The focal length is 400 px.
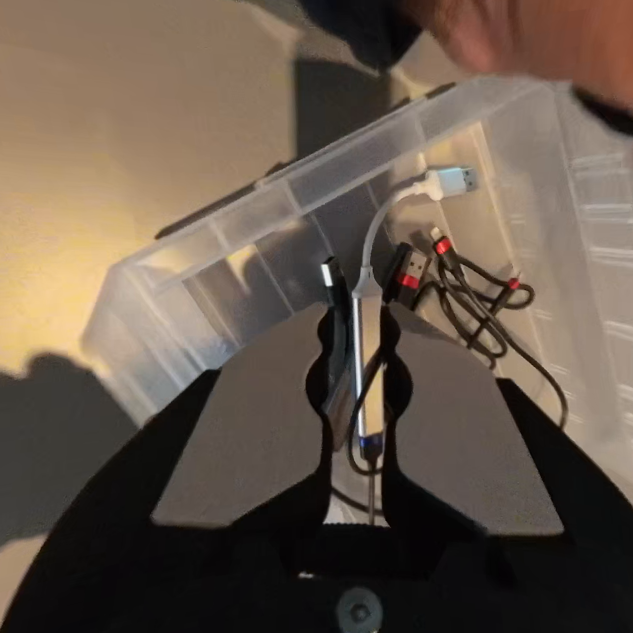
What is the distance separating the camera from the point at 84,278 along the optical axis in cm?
20.0

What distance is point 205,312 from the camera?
213 millimetres

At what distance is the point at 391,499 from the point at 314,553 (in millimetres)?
125

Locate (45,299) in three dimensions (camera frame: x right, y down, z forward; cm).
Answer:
(-12.3, -0.7, 19.8)

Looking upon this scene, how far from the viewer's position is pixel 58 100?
0.182m

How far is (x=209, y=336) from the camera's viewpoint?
215mm

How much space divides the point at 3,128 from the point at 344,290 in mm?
155

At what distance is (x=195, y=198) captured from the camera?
0.202 meters

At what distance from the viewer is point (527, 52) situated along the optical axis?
0.079 metres

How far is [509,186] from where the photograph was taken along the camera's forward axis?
0.736 ft

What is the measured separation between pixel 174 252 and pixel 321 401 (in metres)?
0.087

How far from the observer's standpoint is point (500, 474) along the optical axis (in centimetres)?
6.8

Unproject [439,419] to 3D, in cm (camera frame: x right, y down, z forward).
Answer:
(2.6, 2.2, 8.1)

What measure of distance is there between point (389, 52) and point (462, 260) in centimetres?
13.4

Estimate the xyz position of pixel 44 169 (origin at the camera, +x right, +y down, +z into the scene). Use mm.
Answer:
(-115, -62, 187)

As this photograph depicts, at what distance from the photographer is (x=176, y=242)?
15.7 cm

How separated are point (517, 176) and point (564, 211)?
0.033 metres
